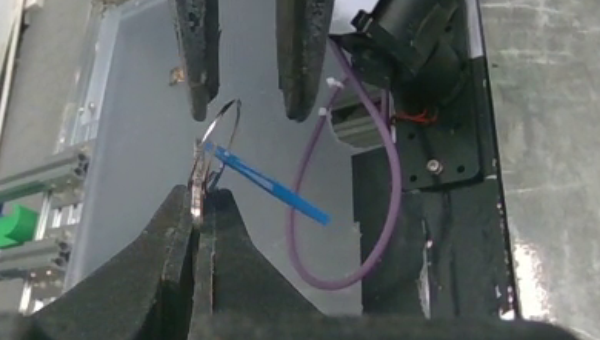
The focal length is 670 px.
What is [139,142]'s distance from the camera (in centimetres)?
80.8

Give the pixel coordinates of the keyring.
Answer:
[268,186]

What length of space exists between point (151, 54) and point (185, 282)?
819 mm

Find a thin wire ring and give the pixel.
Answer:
[222, 131]

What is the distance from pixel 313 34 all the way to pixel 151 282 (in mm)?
52

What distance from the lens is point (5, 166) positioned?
2.398m

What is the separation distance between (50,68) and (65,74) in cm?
13.5

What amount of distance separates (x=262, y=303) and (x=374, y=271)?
0.490m

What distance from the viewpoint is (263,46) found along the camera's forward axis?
0.746 meters

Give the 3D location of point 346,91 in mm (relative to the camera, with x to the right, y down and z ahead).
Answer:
(43, -76, 646)

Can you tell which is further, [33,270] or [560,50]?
[33,270]

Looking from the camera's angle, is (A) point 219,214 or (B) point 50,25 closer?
(A) point 219,214

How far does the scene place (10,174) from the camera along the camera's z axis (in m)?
0.901

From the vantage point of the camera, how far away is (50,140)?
7.551ft

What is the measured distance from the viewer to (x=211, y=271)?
94 millimetres

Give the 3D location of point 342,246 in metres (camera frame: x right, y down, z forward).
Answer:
(0.034, 0.065, 0.591)

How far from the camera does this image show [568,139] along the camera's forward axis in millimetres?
529

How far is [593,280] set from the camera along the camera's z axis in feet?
1.583

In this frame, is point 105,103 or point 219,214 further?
point 105,103
